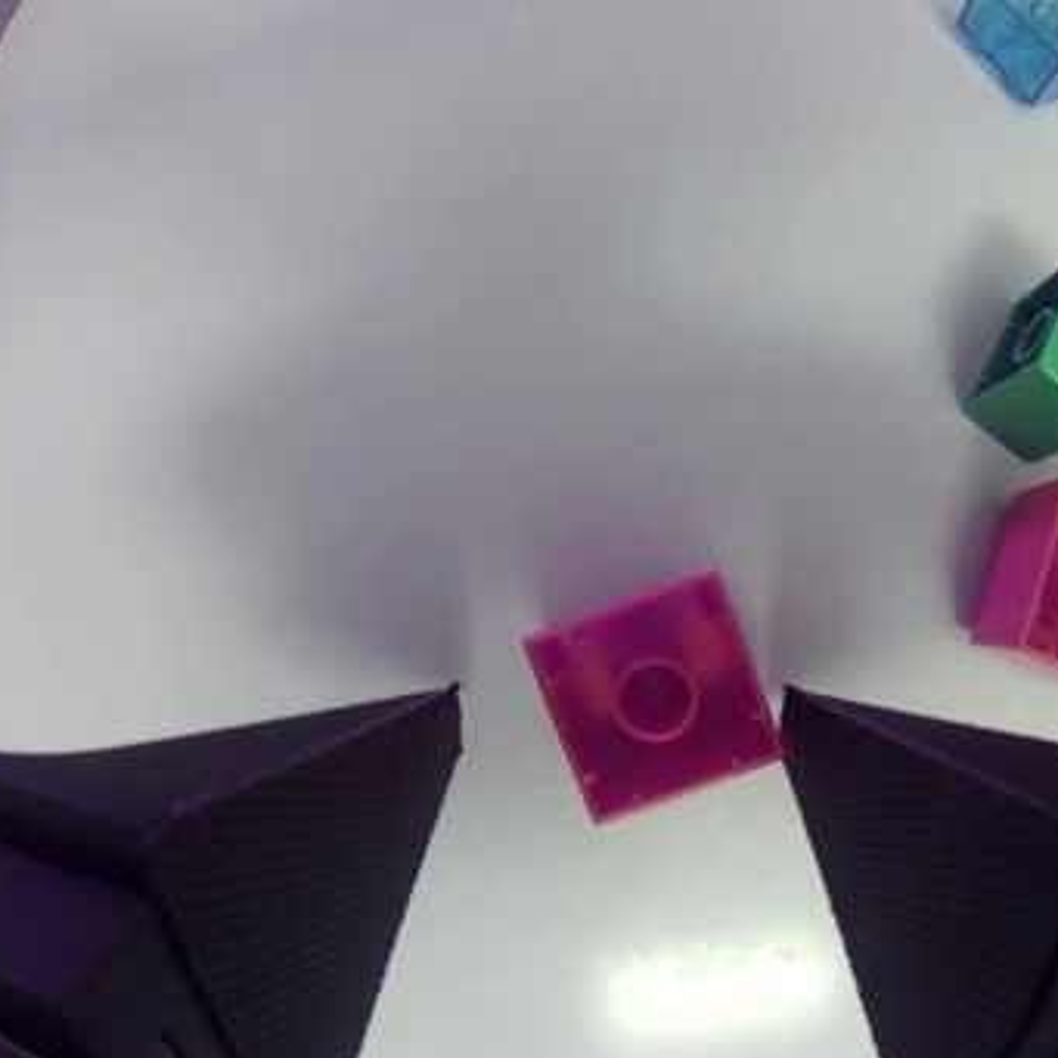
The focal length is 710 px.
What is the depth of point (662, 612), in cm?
10.8
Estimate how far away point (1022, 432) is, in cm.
12.1
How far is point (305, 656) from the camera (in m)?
0.128
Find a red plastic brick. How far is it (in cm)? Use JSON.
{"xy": [640, 668], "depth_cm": 10.7}
